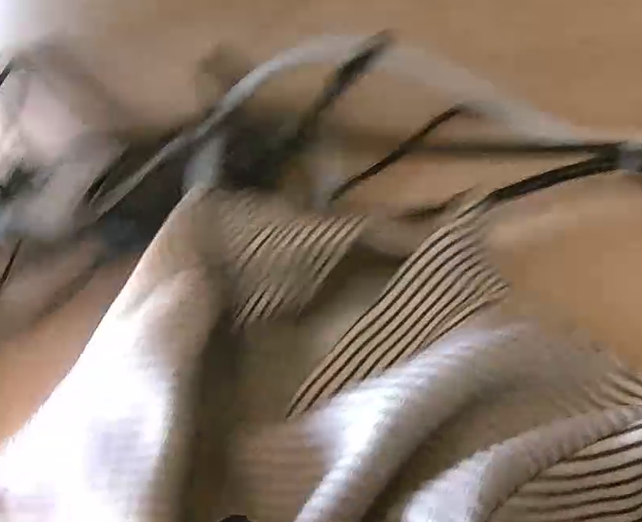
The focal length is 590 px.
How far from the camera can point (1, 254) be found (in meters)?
0.38

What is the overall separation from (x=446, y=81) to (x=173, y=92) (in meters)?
0.18

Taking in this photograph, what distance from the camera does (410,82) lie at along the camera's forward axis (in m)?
0.26

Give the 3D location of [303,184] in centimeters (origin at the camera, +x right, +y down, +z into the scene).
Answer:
(-0.9, -3.6, 27.8)

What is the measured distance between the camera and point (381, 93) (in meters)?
0.27

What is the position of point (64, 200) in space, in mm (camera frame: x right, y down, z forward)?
(-172, -47, 370)

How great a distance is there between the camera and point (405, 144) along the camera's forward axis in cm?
27.7

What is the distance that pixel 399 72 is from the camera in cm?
25.8

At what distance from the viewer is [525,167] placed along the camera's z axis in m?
0.24

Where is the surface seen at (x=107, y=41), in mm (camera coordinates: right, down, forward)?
(-140, -144, 346)

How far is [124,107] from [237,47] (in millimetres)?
119

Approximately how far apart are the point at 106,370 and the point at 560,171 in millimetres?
185

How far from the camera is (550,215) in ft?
0.71

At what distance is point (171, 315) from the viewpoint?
0.16m

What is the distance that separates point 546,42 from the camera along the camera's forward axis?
0.756 feet
